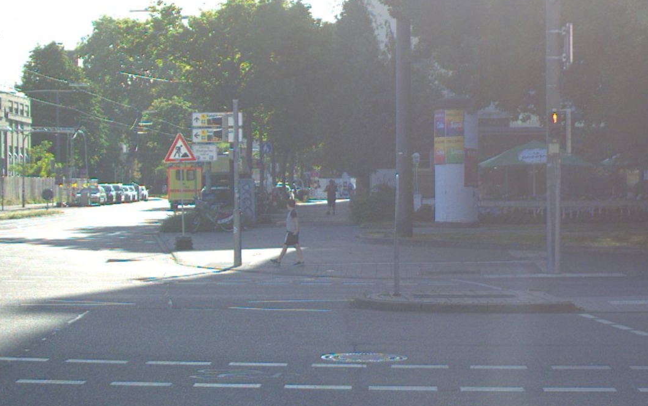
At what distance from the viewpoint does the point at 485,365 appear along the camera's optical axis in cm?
1851

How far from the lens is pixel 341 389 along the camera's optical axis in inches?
643

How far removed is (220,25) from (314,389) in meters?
60.3

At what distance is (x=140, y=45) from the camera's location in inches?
3115

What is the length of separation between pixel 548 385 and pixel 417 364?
6.82 feet

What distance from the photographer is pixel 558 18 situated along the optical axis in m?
45.1

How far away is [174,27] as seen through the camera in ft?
256

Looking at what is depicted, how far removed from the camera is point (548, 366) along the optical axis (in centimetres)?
1827

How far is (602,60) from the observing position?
1977 inches

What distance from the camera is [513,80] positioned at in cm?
4565

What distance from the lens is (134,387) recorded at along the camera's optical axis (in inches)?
640

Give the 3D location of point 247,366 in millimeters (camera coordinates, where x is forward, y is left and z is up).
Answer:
(18118, 654, -1401)

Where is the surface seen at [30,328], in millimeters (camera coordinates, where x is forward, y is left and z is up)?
(21694, 3012, -1284)

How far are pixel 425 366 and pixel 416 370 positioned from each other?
375mm

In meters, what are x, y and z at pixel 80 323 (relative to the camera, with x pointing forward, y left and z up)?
(22.61, 2.61, -1.28)

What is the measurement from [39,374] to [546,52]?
96.7 feet
